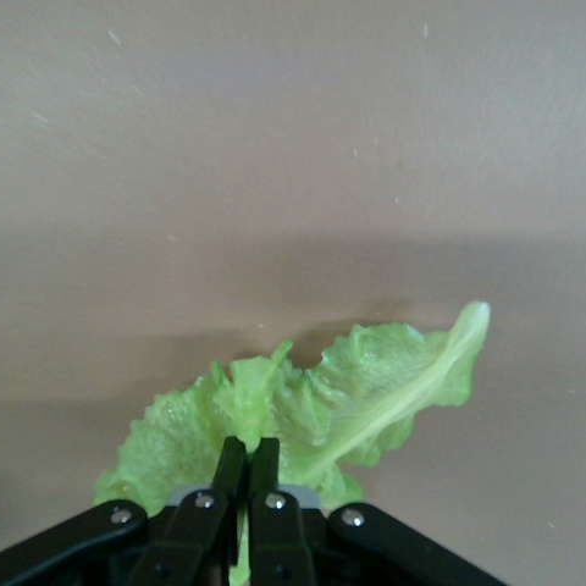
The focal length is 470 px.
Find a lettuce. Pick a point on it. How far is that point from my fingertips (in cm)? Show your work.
Where the fingertips would meet: at (253, 467), depth ≈ 16.4 cm
Lettuce: at (346, 409), depth ≈ 17.1 cm
Forward = object depth − fingertip depth = 17.1 − 16.4 = 0.7 cm
Right of the fingertips ≈ 3.3 cm
Down from the fingertips ≈ -1.8 cm
Distance = √(forward² + right² + down²) = √(0.7² + 3.3² + (-1.8)²) = 3.8 cm
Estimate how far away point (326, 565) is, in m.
0.11
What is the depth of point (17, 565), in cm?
9.4
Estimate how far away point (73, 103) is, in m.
0.17
